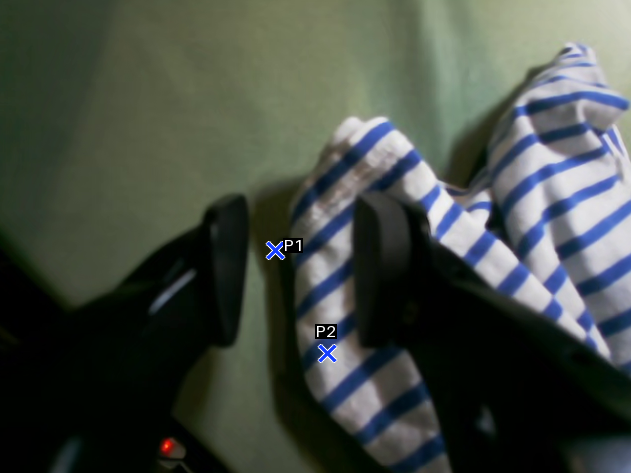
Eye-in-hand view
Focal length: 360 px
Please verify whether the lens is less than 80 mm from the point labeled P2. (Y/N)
N.
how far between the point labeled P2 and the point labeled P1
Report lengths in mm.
52
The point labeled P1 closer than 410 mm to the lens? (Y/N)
Y.
